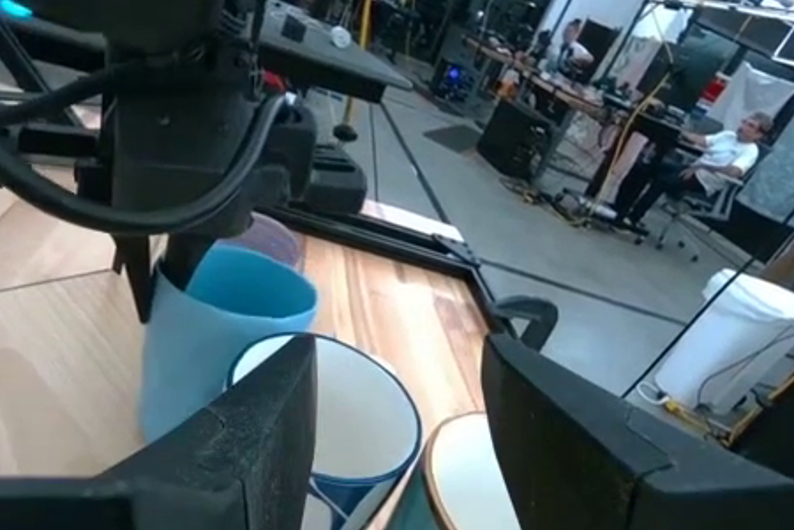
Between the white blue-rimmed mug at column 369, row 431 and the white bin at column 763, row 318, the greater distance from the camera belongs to the white bin.
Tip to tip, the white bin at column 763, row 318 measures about 66 cm.
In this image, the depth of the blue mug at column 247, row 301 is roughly 34 cm.
